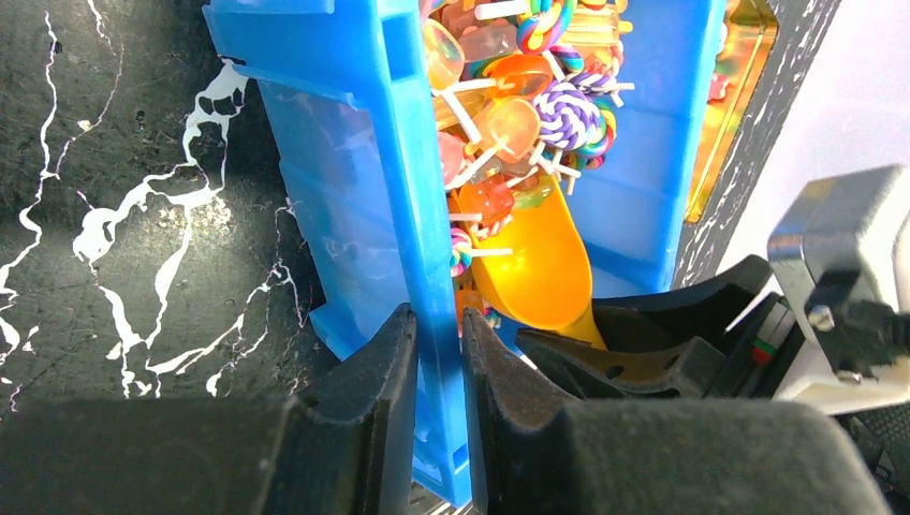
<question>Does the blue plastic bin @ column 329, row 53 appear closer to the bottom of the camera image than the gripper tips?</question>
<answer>No.</answer>
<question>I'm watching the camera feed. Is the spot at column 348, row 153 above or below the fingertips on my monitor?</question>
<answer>In the picture, the spot at column 348, row 153 is above the fingertips.</answer>
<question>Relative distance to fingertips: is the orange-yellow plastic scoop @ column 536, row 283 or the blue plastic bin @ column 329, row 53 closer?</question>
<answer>It would be the blue plastic bin.</answer>
